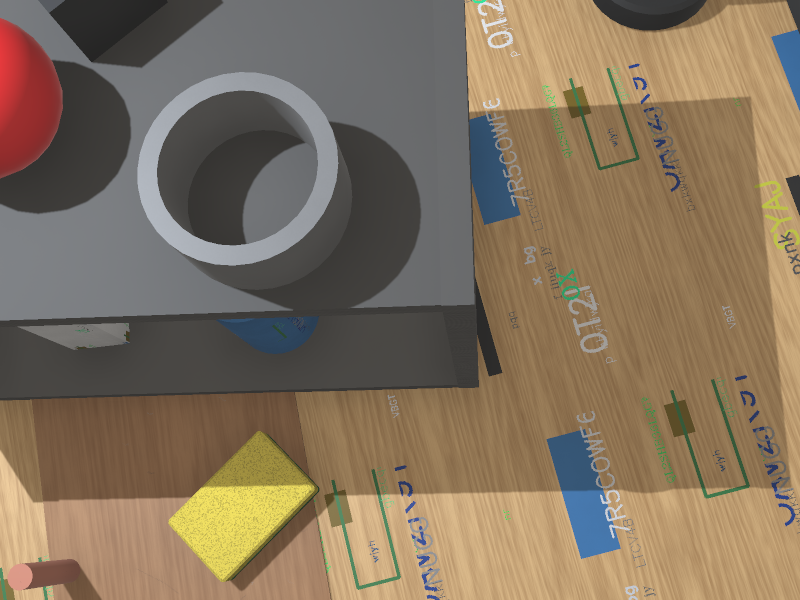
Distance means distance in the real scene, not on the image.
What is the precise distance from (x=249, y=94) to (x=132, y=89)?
0.297 feet

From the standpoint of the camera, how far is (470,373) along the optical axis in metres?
0.697

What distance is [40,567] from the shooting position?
27.65 inches

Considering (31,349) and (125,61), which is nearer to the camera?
(125,61)

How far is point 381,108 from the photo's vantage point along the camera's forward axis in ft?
1.644

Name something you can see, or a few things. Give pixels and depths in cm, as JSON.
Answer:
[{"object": "cylinder", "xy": [43, 574], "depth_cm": 70.3}]

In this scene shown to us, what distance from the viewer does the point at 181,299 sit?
0.488 m

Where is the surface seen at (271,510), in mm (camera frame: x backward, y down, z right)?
(-738, 160, -98)

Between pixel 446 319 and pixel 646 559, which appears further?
pixel 646 559

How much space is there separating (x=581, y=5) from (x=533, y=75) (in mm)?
77

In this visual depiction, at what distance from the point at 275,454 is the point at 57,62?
1.133 feet

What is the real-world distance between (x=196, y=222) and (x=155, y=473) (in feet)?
1.136

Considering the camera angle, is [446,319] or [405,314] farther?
[405,314]

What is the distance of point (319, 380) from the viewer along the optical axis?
2.523ft

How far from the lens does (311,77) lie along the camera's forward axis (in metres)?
0.508

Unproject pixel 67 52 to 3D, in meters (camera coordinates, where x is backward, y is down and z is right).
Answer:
(-0.524, -0.134, -0.180)

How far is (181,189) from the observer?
488 millimetres

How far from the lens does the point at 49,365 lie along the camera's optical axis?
2.595 ft
